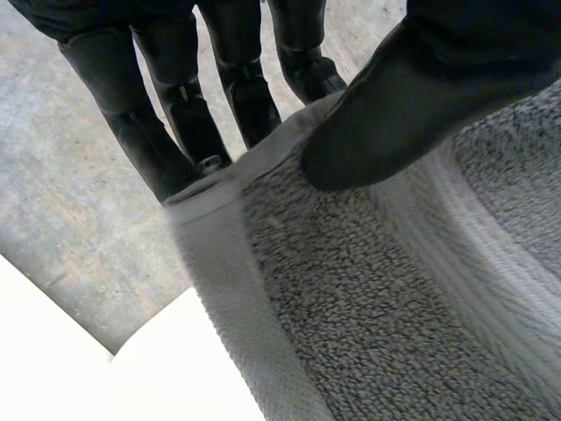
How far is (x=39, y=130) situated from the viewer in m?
0.463

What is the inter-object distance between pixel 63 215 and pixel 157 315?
0.656 feet

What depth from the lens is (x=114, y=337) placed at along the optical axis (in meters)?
0.530

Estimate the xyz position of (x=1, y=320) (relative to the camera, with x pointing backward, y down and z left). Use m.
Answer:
(-0.397, 0.125, 0.326)

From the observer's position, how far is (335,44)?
0.527m

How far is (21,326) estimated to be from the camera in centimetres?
41.3

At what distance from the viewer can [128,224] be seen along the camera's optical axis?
509mm

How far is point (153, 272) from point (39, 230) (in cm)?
16.8

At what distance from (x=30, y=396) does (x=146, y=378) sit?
11.7 cm

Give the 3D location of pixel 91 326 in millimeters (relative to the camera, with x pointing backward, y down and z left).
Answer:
(-519, 172, 289)

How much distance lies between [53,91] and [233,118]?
0.243m

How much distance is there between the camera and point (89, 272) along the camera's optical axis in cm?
50.8

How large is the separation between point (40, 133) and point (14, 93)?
5.7cm

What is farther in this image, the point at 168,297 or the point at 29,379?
the point at 168,297

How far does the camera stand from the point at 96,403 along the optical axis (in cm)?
41.0

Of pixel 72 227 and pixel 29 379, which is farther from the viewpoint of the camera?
pixel 72 227

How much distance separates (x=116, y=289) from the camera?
1.707 ft

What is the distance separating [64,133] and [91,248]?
166mm

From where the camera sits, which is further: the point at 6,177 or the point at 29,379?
the point at 6,177

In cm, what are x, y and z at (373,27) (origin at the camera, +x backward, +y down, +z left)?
(-53.5, -29.1, -14.5)

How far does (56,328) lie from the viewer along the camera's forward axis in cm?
45.8
